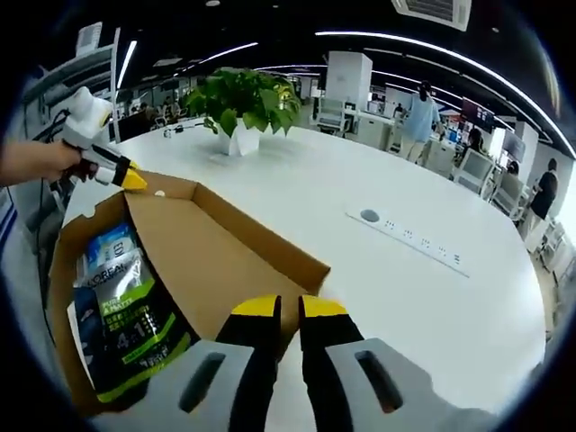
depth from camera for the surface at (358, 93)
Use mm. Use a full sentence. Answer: From where the picture was taken, the surface at (358, 93) is about 4152 millimeters away.
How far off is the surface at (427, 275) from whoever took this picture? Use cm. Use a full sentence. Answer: The range from the camera to the surface at (427, 275) is 23 centimeters.
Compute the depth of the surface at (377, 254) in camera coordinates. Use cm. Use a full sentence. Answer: The surface at (377, 254) is at a depth of 27 centimeters.
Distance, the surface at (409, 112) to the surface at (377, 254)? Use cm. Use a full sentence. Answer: The estimated distance from the surface at (377, 254) to the surface at (409, 112) is 244 centimeters.
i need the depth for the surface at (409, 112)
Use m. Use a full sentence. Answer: From the viewpoint of this photo, the surface at (409, 112) is 1.78 meters away.
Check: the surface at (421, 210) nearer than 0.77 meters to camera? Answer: yes
